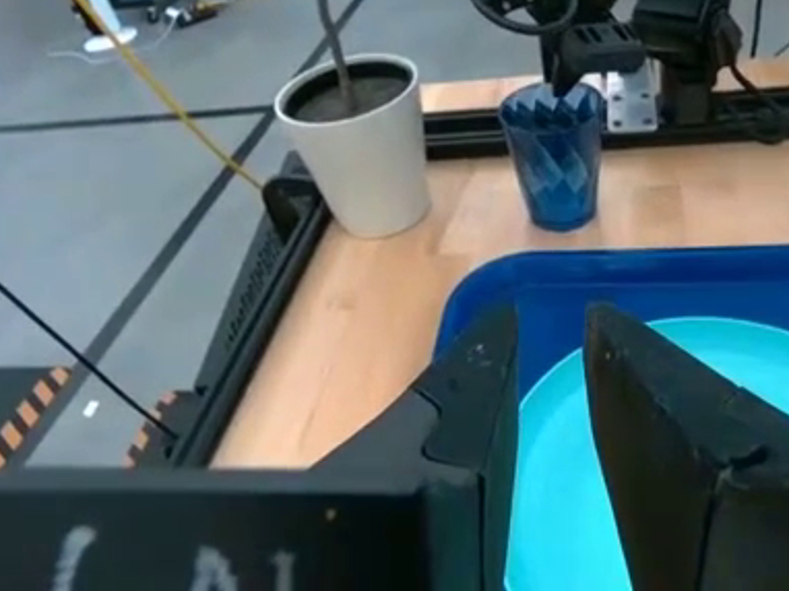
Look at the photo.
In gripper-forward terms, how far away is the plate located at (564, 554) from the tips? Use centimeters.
19.0 cm
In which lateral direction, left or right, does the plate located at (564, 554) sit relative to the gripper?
right
